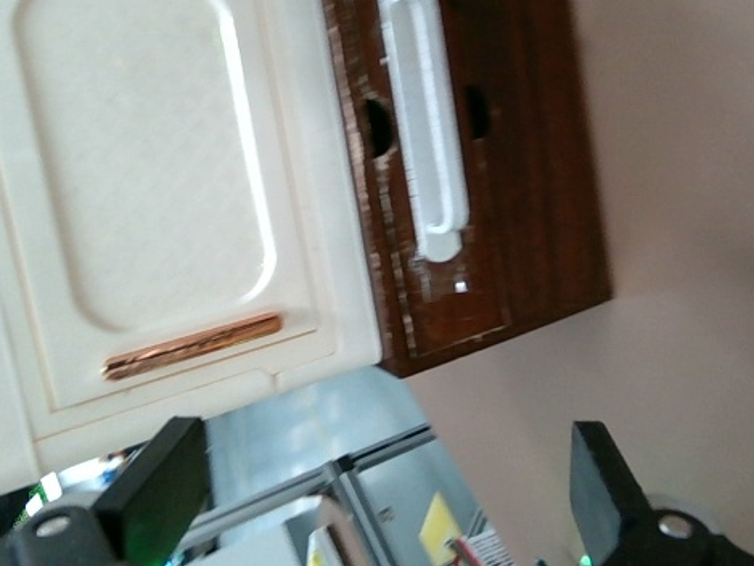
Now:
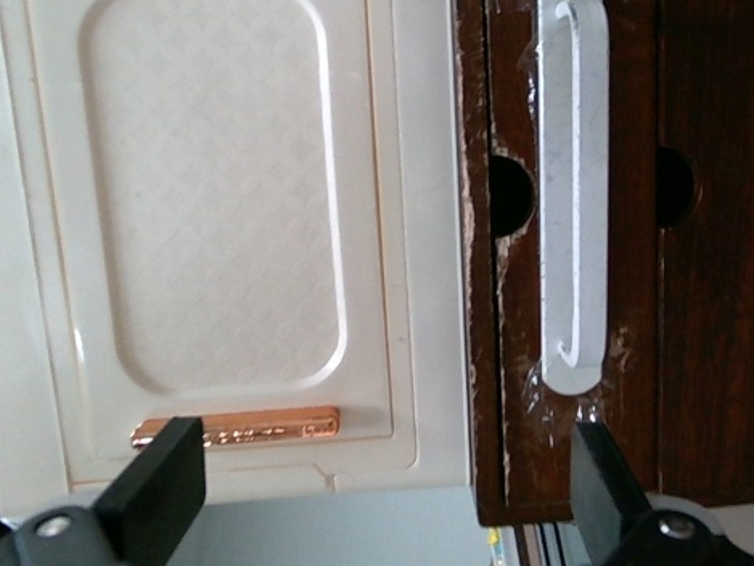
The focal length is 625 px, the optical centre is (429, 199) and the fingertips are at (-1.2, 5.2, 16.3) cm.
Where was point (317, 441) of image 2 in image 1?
[261, 345]
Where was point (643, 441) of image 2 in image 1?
[492, 289]
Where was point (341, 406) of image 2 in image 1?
[277, 311]
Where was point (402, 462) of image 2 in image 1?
[328, 350]
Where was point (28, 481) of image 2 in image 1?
out of view
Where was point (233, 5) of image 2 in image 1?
out of view
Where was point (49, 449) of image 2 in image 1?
[7, 410]
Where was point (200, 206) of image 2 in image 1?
[137, 162]
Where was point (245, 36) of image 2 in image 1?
[162, 21]
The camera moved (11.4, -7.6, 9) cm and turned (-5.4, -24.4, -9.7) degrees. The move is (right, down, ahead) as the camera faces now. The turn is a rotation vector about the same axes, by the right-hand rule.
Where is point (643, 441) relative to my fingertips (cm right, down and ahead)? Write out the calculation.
In image 1: (492, 289)
Lens distortion: small
Without the rotation = (492, 289) rotated by (5.4, 24.4, 9.7) degrees = (774, 273)
Disparity in y = 273 - 441 = -168 px
Pixels from centre = 273 - 199 = 74 px
Depth = (focal length * move down - pixels from centre * move ahead) / disparity = (625 * (-7.6) - 74 * 9) / (-168) = (-4750 - 666) / (-168) = -5416 / (-168) = 32.2 cm
Right of the camera ~ 11.2 cm
Down from the camera ~ 12.6 cm
Offset = (right, down, depth) - fingertips = (11.2, 12.6, 32.2) - (-1.2, 5.2, 16.3) = (12.4, 7.4, 15.9) cm
Between the fingers? no
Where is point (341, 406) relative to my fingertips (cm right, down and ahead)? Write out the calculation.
In image 1: (277, 311)
Lens distortion: small
Without the rotation = (277, 311) rotated by (5.4, 24.4, 9.7) degrees = (535, 245)
Disparity in x = 535 - 341 = 194 px
Pixels from centre = 535 - 429 = 106 px
Depth = (focal length * move right - pixels from centre * move ahead) / disparity = (625 * 11.4 - 106 * 9) / 194 = (7125 - 954) / 194 = 6171 / 194 = 31.8 cm
Right of the camera = (x - centre x) * depth / focal length = (341 - 429) * 31.8 / 625 = -4.5 cm
Down from the camera = (y - centre y) * depth / focal length = (406 - 199) * 31.8 / 625 = 10.5 cm
Offset = (right, down, depth) - fingertips = (-4.5, 10.5, 31.8) - (-1.2, 5.2, 16.3) = (-3.3, 5.3, 15.5) cm
Between the fingers? no
